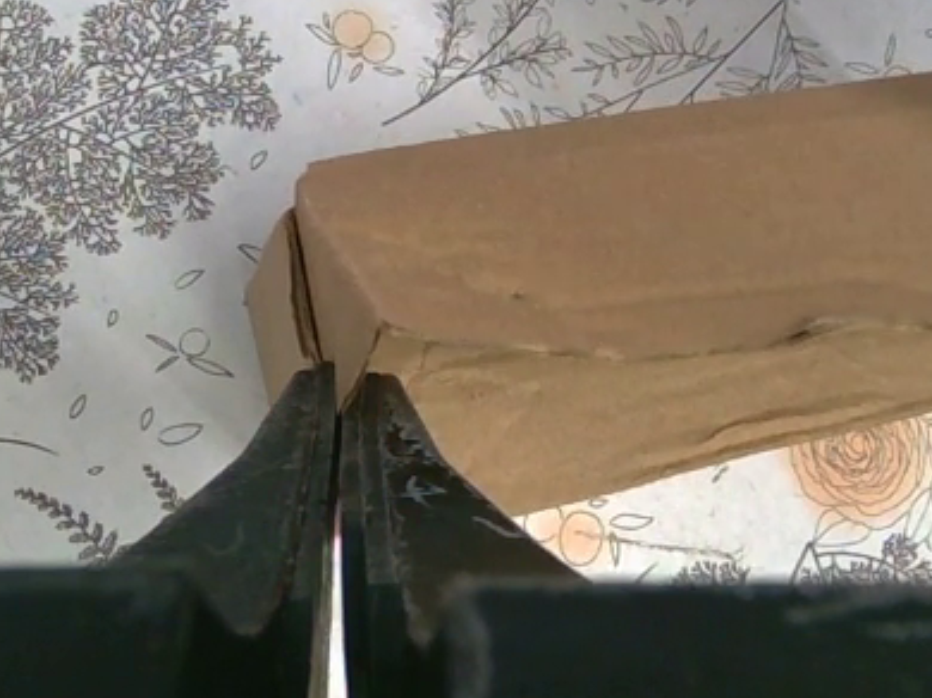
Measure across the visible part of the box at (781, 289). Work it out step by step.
Real size ≈ 5.3 cm
Edges: (754, 98), (802, 439)
Size in pixels = √((802 − 754)² + (439 − 98)²) = 344 px
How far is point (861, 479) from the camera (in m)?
0.258
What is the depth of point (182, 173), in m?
0.243
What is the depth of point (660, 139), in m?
0.157
